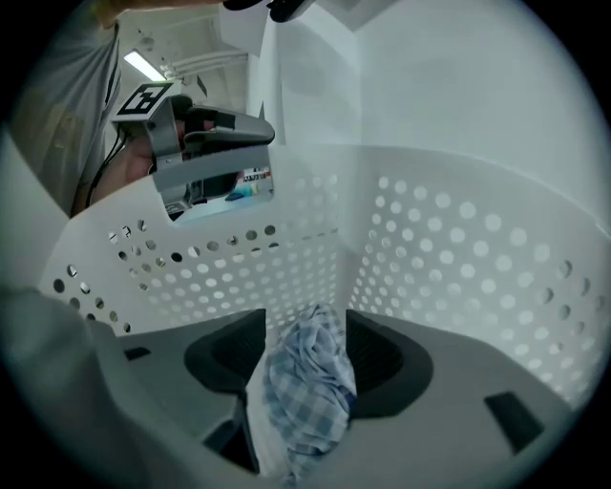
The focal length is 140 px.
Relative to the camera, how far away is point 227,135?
0.122 metres

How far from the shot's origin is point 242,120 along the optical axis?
124mm

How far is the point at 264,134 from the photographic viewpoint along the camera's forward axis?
0.150 m

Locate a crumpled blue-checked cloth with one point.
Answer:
(304,400)

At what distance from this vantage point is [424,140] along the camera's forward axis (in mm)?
186

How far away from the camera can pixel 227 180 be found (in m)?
0.172

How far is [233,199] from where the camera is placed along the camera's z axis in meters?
0.884
